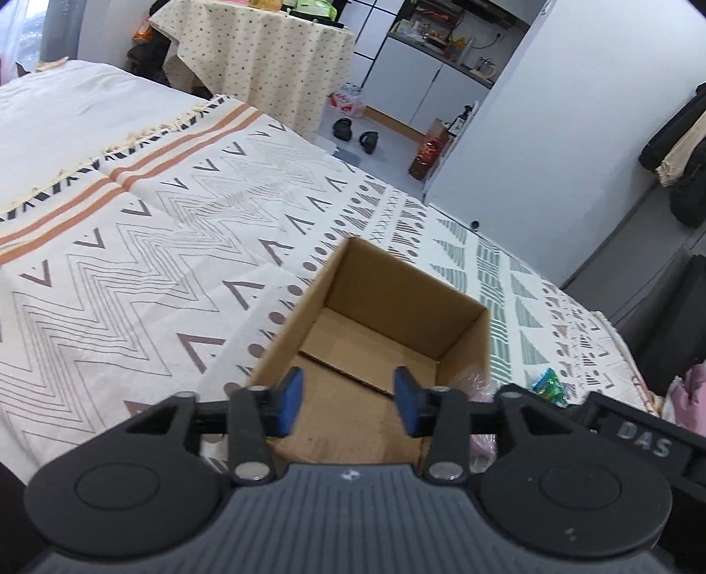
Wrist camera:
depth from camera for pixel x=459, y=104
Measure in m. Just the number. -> 2.216
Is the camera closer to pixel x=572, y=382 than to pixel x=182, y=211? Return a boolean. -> false
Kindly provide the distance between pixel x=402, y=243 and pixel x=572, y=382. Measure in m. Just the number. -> 0.387
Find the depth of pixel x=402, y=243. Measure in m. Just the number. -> 0.521
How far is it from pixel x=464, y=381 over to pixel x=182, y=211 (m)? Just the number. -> 0.380
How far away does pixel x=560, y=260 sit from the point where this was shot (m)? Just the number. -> 1.551
